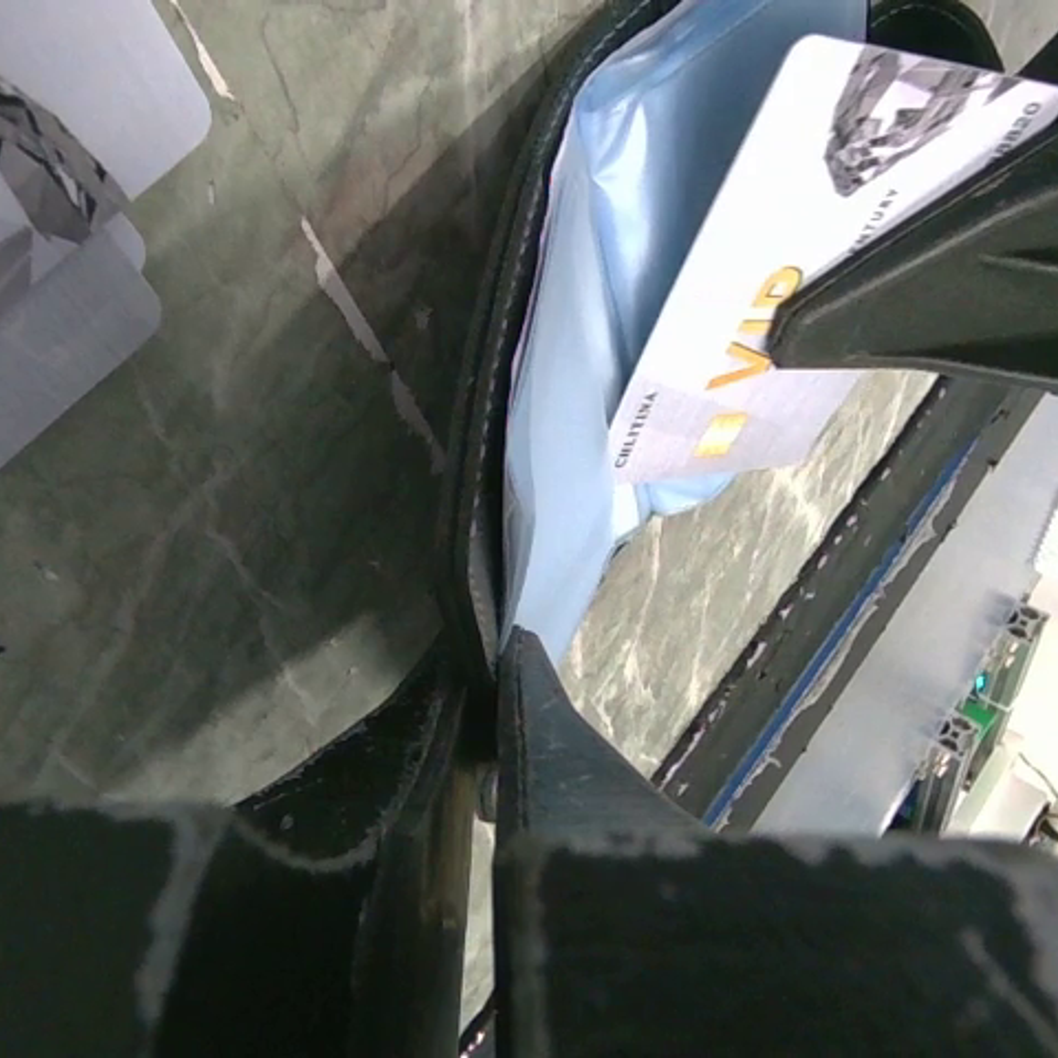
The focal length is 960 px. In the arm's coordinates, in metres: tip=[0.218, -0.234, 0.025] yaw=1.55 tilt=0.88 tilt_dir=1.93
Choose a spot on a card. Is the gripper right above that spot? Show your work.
Card: pixel (882, 122)
Going straight down, the gripper lands at: (409, 594)
Error right in the picture ≈ 0.062 m
Error up in the picture ≈ 0.072 m
Picture right, in the arm's axes = (cos(yaw), sin(yaw)) = (cos(1.55), sin(1.55)) = (0.021, 1.000)
Picture up, in the arm's axes = (-sin(yaw), cos(yaw)) = (-1.000, 0.021)
Move = error right * picture right + error up * picture up = 0.062 * (0.021, 1.000) + 0.072 * (-1.000, 0.021) = (-0.071, 0.064) m
New position = tip + move = (0.218, -0.234) + (-0.071, 0.064) = (0.147, -0.170) m
Distance to move = sqrt((-0.071)^2 + 0.064^2) = 0.096 m
Lined up (within 0.02 m)? 0.096 >= 0.02, so no
